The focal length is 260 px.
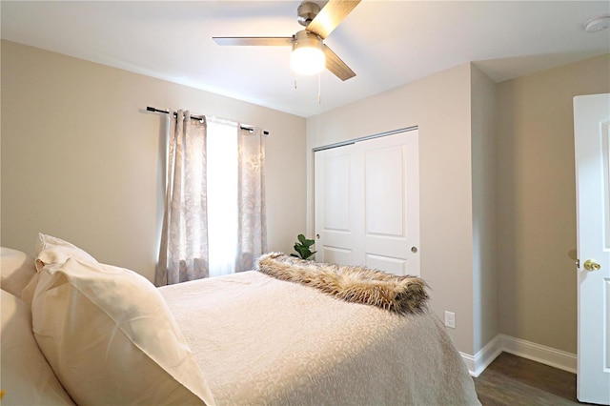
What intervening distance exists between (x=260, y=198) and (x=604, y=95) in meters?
3.00

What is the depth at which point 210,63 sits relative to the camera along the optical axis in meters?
2.27

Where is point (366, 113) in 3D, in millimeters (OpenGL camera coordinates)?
(724, 1049, -3039)

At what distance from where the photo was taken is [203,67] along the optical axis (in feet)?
7.66

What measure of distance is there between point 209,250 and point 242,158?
3.56 feet

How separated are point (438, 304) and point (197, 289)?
82.5 inches

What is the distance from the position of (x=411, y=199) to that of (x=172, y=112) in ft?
8.33

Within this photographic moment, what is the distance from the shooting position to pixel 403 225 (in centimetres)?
273

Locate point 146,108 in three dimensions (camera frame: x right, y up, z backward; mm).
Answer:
(-1509, 902, -2455)

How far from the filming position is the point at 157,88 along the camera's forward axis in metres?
2.52

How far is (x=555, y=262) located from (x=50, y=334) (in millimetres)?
3306

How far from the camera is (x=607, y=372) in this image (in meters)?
1.78

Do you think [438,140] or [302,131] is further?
[302,131]

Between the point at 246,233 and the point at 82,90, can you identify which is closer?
the point at 82,90

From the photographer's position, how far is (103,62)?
7.31 ft

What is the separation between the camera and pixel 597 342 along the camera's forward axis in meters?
1.80

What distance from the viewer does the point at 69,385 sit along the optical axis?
0.54m

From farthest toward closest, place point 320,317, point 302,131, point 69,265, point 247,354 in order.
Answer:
point 302,131
point 320,317
point 247,354
point 69,265

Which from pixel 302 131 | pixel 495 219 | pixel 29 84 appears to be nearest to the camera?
pixel 29 84

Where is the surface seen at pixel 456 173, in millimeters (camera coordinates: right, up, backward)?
(1347, 259, -2303)

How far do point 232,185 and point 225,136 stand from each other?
553mm

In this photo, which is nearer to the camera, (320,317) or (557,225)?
(320,317)

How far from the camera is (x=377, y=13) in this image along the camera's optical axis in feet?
5.49
